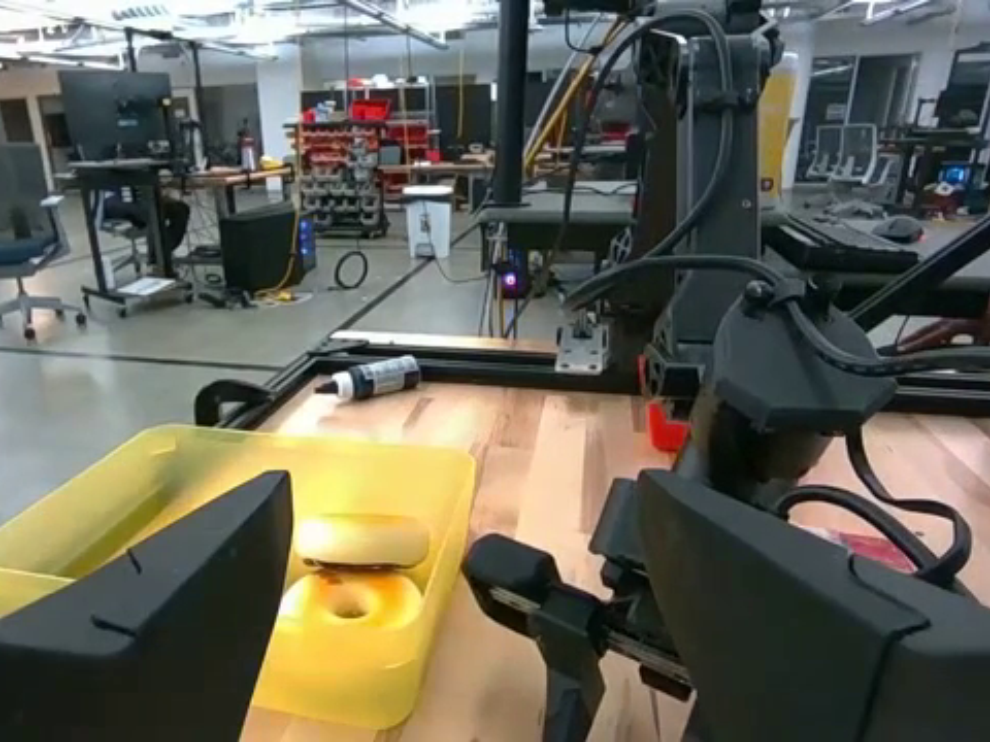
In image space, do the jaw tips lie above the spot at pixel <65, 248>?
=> no
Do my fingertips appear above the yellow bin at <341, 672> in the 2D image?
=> yes
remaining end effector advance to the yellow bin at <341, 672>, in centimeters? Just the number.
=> 14.8
